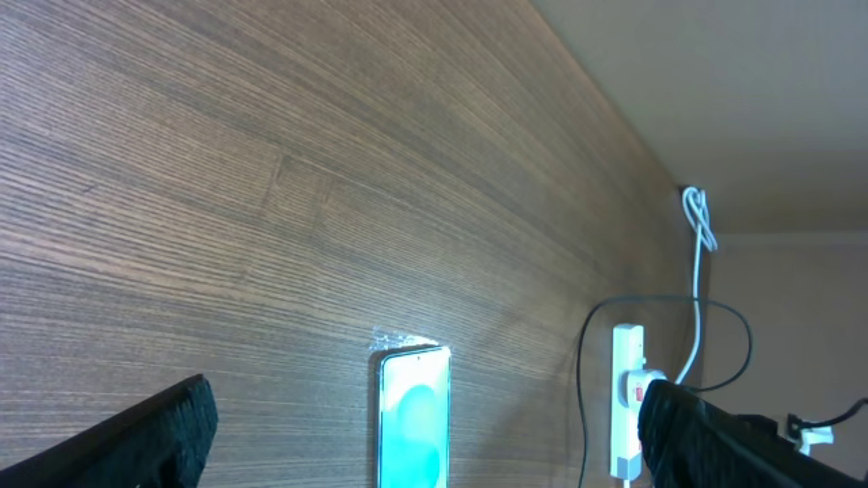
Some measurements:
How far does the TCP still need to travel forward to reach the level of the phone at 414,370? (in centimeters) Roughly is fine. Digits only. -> 19
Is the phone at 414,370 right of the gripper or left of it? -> left
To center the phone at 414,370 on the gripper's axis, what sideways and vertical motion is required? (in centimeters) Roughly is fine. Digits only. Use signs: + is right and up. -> [-2, -16]
